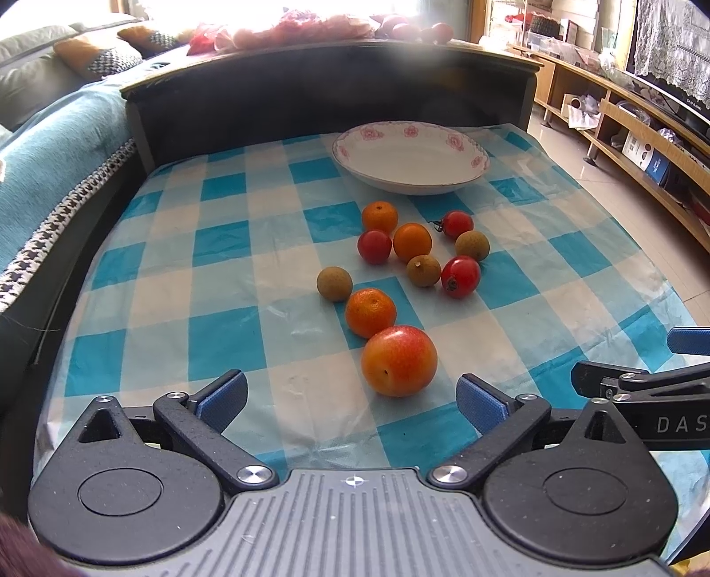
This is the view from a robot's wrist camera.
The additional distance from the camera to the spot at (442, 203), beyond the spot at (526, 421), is 24.0 cm.
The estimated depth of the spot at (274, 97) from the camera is 36.8 cm.
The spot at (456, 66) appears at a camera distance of 36.5 cm.
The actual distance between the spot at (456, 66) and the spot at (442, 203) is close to 24.1 cm.
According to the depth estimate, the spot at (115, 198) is 37.6 cm from the camera.
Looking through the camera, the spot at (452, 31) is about 36.9 cm away.
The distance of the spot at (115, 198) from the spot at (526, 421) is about 52.7 cm.
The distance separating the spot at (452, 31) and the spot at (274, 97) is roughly 29.6 cm.
